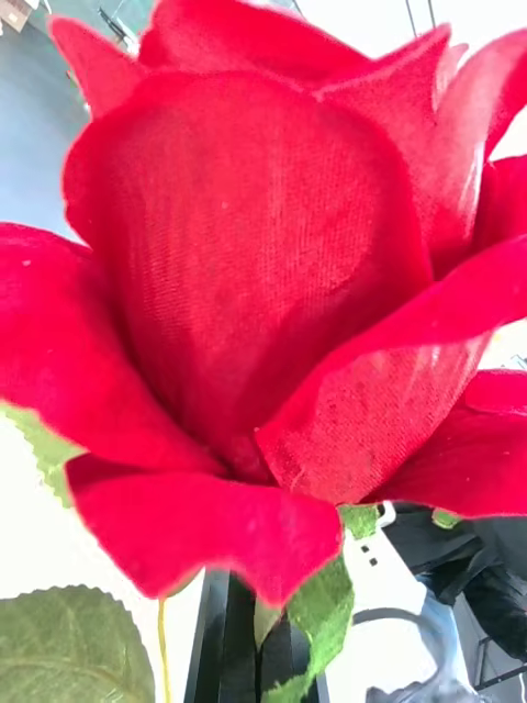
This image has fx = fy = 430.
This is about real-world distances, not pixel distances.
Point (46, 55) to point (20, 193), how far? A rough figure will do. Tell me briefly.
Roughly 3.3 metres in a straight line.
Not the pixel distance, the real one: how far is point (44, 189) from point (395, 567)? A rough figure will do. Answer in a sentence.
My estimate is 2.9 metres.
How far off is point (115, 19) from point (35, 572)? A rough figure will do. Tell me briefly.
Around 5.5 metres, point to point.
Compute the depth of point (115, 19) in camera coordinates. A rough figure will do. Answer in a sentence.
I'd say 4.4 metres.
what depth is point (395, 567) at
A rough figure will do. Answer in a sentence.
It's 0.8 metres away.
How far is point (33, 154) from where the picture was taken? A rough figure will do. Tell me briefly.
Somewhere near 2.9 metres.
